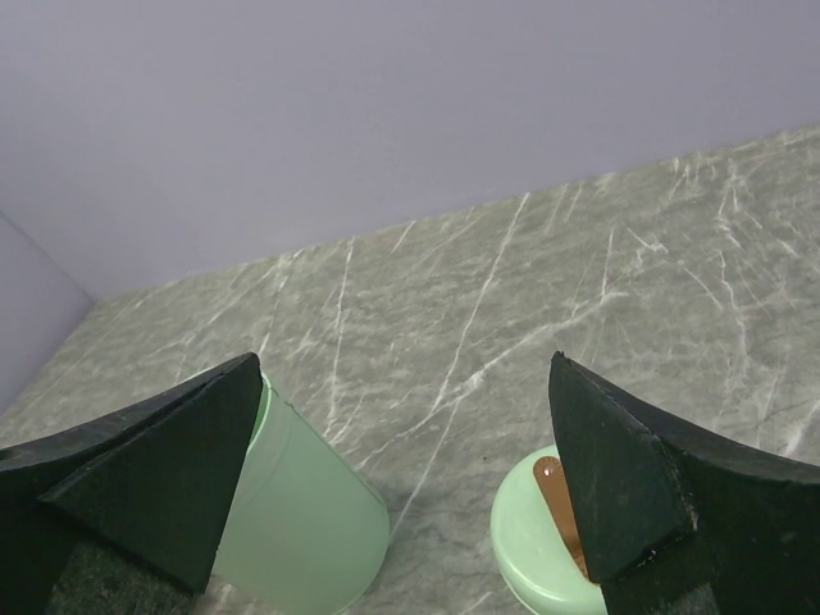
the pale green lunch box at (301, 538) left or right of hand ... left
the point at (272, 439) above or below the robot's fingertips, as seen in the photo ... below
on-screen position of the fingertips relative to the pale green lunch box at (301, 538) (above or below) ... above
